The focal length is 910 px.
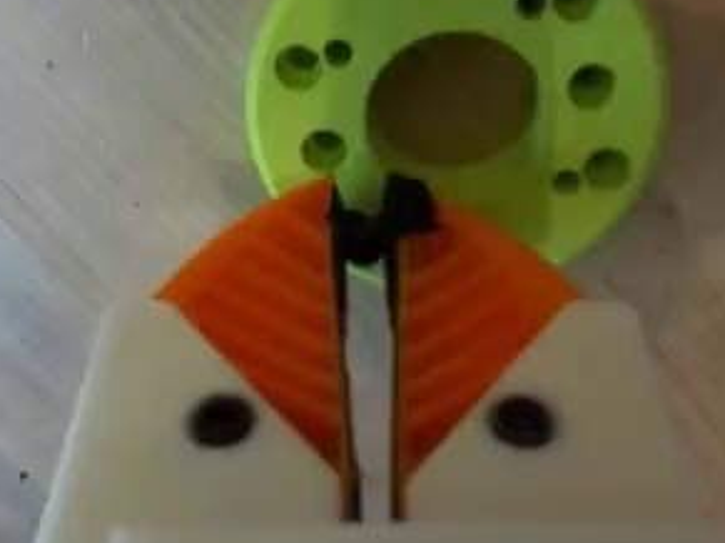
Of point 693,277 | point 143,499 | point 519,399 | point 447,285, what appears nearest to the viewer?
point 143,499

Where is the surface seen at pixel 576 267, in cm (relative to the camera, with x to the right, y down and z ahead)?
(5.4, -0.1, 23.3)

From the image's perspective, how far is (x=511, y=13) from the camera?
18.3 cm

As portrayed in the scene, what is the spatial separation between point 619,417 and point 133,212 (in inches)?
5.08

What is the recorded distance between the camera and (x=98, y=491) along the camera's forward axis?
0.139 metres

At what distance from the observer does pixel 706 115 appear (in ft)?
0.702

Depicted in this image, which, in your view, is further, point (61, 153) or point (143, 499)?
point (61, 153)

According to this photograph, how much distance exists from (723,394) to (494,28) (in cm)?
12.7

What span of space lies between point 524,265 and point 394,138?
0.157 feet

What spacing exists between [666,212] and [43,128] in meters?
0.153

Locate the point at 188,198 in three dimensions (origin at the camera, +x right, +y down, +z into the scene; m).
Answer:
(-0.043, -0.018, 0.225)

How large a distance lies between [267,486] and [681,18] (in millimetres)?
139

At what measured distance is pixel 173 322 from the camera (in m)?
0.172

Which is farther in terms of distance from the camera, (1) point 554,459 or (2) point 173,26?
(2) point 173,26

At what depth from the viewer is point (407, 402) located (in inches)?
6.50

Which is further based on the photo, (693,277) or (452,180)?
(693,277)

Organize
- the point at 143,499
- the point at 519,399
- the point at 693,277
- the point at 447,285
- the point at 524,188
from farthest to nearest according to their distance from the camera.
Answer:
1. the point at 693,277
2. the point at 524,188
3. the point at 447,285
4. the point at 519,399
5. the point at 143,499

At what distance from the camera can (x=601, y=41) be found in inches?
7.32

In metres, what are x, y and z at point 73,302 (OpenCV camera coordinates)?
(-0.076, 0.008, 0.239)

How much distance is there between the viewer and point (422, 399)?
0.165 meters

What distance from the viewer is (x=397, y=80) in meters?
0.207

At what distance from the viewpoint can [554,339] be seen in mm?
171

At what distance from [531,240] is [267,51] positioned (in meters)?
0.073
